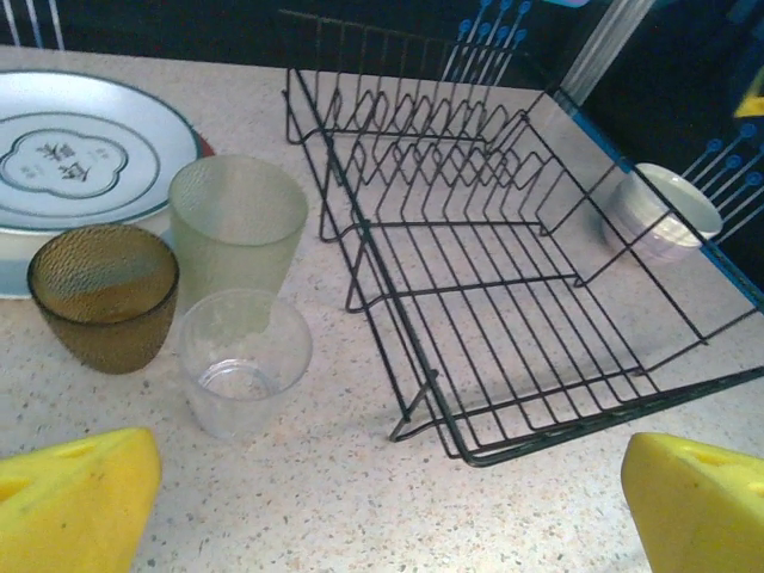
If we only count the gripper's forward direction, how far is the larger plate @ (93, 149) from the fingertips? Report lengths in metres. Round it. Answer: 0.32 meters
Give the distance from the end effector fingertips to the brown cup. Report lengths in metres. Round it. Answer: 0.28 meters
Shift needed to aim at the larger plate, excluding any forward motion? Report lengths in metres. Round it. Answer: Left 0.25 meters / up 0.00 meters
